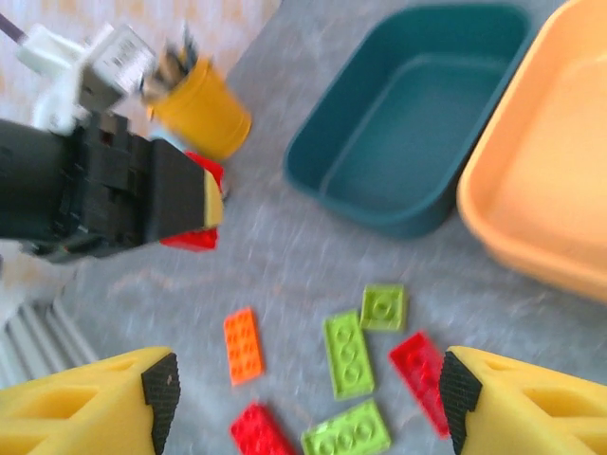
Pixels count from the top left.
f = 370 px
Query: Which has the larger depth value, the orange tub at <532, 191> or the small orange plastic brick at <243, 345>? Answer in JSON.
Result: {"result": "small orange plastic brick"}
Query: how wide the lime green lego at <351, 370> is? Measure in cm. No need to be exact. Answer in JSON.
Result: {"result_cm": 3}
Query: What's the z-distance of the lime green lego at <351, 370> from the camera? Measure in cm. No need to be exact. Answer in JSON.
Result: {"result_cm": 30}
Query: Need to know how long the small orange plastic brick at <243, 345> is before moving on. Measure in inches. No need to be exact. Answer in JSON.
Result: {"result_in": 3}
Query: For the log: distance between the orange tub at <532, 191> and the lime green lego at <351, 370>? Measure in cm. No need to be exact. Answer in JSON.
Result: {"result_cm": 21}
